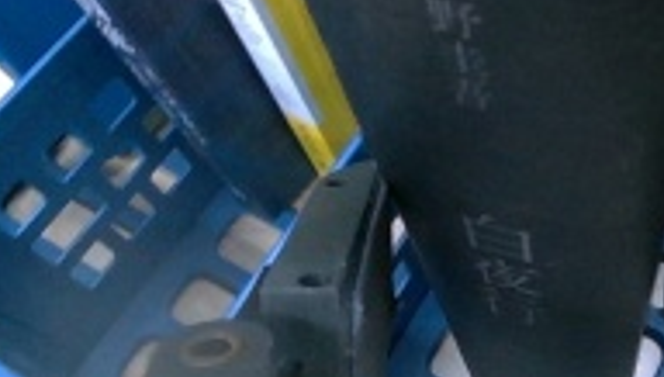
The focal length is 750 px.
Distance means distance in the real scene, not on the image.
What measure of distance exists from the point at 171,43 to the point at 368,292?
0.124 metres

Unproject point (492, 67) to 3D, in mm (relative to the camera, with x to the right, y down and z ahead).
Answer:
(14, -10, 62)

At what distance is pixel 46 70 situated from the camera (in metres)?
0.193

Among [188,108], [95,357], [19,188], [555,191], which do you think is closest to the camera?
[555,191]

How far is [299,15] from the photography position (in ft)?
0.619

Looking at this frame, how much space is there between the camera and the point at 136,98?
0.720 feet

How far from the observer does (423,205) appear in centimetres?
9.0

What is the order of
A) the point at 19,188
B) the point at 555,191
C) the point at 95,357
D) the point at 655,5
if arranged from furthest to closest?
the point at 19,188 > the point at 95,357 > the point at 555,191 > the point at 655,5

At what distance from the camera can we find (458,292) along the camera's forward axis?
0.113 m

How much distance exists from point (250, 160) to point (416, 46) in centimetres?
17.0

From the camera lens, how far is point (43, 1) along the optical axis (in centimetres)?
23.8

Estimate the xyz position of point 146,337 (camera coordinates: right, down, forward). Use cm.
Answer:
(-5.6, 4.6, 24.6)

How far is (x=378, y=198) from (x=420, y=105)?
0.027m

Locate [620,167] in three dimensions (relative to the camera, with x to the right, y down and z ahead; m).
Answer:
(0.028, -0.002, 0.070)

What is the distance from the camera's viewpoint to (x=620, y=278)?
0.297 ft

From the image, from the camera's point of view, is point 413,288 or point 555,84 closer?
point 555,84

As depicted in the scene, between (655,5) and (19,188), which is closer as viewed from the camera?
(655,5)

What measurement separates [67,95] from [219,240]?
0.075 m

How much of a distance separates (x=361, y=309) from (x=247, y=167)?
15.4 cm

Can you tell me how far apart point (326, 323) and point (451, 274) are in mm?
35

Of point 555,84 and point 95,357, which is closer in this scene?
point 555,84

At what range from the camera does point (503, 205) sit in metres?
0.081

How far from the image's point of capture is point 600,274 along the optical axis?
8.9 centimetres
